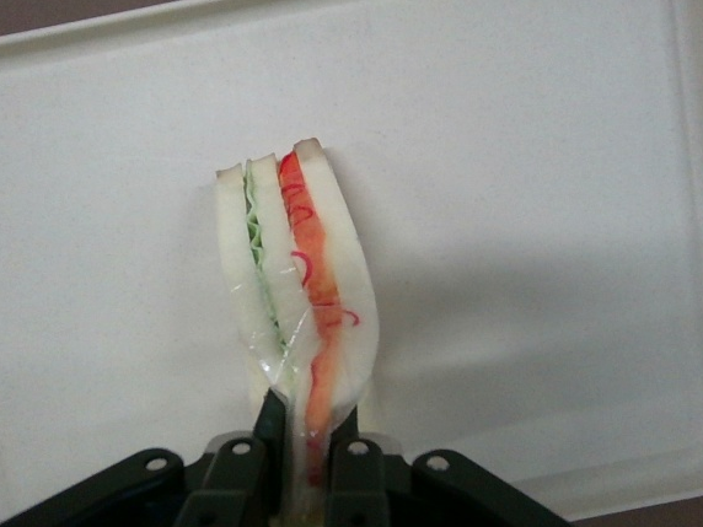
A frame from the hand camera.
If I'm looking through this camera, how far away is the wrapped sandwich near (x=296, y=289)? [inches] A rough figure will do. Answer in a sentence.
Looking through the camera, the wrapped sandwich near (x=296, y=289) is about 6 inches away.

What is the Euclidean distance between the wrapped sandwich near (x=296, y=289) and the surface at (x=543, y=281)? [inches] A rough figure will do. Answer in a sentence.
Taking depth into account, the wrapped sandwich near (x=296, y=289) and the surface at (x=543, y=281) are 5 inches apart.

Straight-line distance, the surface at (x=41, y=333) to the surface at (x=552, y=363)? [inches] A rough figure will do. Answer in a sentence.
distance from the surface at (x=41, y=333) to the surface at (x=552, y=363) is roughly 10 inches

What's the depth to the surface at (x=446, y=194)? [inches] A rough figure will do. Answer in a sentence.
The surface at (x=446, y=194) appears at a camera distance of 9 inches.

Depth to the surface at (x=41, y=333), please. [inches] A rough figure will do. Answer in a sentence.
From the viewpoint of this photo, the surface at (x=41, y=333) is 9 inches away.

